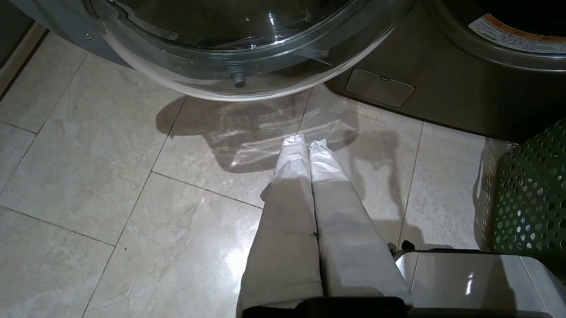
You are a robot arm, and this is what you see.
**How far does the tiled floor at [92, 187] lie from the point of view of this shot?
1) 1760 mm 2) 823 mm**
2)

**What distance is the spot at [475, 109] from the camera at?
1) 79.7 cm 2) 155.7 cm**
1)

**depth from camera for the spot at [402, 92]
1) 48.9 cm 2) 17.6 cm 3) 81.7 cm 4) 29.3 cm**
3)

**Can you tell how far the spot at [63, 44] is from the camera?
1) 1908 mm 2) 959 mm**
2)

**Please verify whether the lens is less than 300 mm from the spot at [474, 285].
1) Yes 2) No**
2)

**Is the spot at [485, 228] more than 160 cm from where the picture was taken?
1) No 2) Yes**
1)

